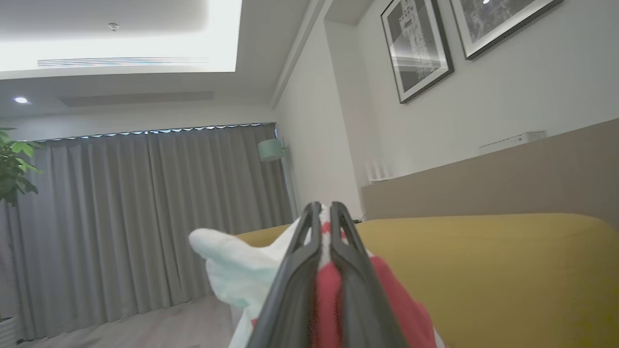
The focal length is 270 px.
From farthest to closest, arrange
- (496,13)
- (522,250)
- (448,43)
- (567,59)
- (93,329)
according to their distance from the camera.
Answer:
(93,329) > (448,43) > (496,13) > (567,59) > (522,250)

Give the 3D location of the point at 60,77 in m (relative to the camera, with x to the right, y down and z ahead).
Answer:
(-2.276, -0.884, 2.520)

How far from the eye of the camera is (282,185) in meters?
3.708

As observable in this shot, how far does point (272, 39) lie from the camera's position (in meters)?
2.568

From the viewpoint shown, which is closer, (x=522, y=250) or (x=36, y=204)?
(x=522, y=250)

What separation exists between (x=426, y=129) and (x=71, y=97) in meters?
3.411

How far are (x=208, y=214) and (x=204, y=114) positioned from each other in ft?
4.171

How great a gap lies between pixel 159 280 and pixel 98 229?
85.9 cm

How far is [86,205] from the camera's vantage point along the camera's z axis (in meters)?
2.973

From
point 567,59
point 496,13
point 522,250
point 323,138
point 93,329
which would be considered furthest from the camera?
point 93,329

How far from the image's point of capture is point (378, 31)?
189.0 centimetres

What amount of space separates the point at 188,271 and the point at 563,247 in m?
3.405

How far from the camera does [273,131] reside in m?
3.810

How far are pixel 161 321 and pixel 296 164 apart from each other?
6.789ft

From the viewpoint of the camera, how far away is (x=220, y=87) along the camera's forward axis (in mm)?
3224

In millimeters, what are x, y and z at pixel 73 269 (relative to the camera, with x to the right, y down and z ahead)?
(-2478, 1007, 2803)

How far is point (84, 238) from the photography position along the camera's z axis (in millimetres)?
2902

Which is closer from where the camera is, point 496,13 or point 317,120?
point 496,13

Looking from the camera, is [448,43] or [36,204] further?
[36,204]

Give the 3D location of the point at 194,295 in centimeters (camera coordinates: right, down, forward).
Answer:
(-133.2, 140.9, 309.4)

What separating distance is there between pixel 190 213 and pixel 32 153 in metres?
1.533

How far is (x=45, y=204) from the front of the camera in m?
2.856

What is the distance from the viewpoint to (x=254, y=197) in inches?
140.09
